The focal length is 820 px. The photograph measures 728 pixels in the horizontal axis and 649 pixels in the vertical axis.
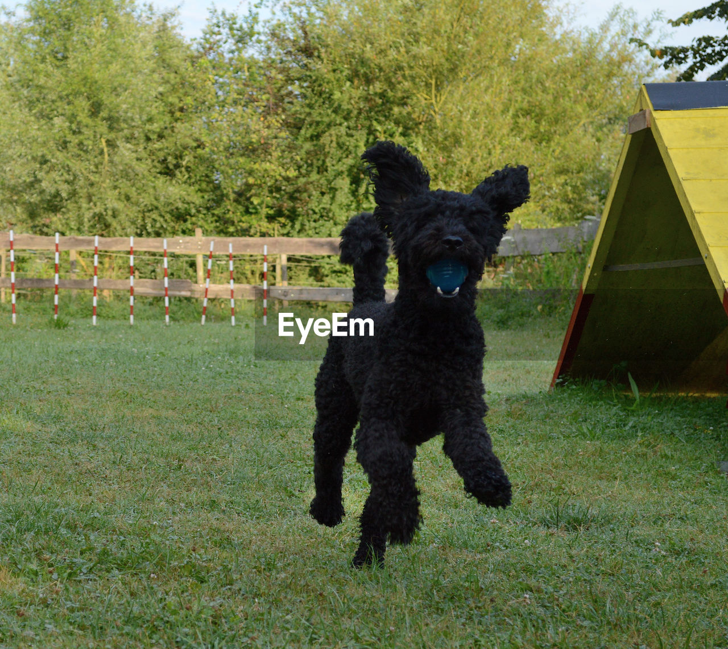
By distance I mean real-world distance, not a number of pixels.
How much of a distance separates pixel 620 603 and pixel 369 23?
2066 centimetres

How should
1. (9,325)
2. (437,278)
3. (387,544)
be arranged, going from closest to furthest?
(437,278) → (387,544) → (9,325)

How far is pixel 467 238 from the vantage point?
3.14m

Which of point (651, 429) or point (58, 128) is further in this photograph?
point (58, 128)

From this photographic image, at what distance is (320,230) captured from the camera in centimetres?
2186

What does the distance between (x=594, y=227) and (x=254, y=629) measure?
14684 millimetres

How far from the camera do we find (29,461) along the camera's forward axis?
5.51m

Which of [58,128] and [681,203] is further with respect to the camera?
[58,128]

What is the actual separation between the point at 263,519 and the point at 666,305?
5.12 meters

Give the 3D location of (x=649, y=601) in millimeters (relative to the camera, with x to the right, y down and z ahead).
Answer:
(1123, 1090, 3246)

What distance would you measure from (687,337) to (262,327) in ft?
31.2

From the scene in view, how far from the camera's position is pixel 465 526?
4285 mm

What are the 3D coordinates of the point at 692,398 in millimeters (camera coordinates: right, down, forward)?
(3267, 735, 8203)

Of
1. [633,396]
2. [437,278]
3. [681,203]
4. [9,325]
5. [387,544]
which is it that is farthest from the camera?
[9,325]

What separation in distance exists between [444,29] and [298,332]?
31.3 feet

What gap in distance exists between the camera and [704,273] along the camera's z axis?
7742 mm

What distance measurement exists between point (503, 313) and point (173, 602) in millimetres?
13079

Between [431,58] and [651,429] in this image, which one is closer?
[651,429]

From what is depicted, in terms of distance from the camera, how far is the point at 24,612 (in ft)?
9.80

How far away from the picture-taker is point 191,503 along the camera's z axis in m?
4.70

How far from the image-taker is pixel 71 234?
75.5 feet

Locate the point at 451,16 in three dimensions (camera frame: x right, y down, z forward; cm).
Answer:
(222, -780, 2088)

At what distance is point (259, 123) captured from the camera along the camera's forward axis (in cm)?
2228
